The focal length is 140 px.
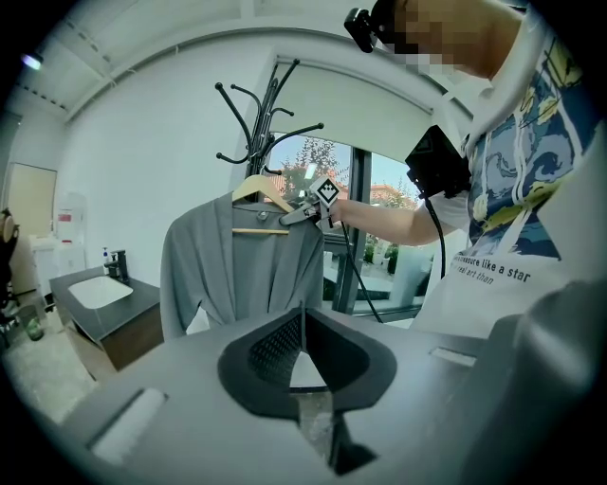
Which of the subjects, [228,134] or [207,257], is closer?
[207,257]

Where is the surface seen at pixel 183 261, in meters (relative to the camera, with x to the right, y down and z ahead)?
(-0.287, 0.050, 0.281)

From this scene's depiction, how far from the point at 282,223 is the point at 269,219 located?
0.119 ft

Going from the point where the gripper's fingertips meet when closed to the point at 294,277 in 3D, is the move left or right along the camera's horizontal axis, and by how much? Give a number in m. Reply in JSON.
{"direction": "left", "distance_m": 0.035}

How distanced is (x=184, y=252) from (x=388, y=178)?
4.244 feet

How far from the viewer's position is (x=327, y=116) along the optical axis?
788 mm

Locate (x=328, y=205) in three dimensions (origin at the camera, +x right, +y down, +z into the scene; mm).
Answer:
(68, -100, 387)

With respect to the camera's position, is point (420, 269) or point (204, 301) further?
point (420, 269)

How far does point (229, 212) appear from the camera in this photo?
0.33 metres

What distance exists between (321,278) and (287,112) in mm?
713

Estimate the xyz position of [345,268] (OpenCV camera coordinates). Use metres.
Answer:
(0.306, 0.203, 1.018)

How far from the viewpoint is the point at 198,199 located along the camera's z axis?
2.005 ft

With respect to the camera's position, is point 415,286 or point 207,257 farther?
point 415,286

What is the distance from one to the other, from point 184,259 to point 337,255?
2.949 ft

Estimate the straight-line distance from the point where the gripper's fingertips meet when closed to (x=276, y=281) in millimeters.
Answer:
305

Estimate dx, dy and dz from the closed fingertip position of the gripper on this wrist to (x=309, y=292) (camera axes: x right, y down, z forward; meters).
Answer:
(0.010, 0.108, 0.323)

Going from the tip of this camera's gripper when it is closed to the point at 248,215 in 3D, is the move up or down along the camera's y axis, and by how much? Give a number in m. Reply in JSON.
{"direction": "up", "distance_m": 0.122}

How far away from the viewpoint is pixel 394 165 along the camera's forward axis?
38.32 inches

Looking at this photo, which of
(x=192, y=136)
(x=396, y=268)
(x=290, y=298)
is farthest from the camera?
(x=396, y=268)

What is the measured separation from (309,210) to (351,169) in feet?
2.52

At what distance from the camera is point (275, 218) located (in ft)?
1.31

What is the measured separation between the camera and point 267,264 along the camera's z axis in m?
0.39

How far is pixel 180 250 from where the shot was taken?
0.909 feet

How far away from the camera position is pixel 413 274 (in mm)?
1214

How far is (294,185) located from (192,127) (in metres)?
0.75

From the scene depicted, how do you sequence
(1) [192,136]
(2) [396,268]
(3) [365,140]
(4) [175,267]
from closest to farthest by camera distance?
(4) [175,267]
(1) [192,136]
(3) [365,140]
(2) [396,268]

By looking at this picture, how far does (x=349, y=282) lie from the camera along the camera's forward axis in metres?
0.96
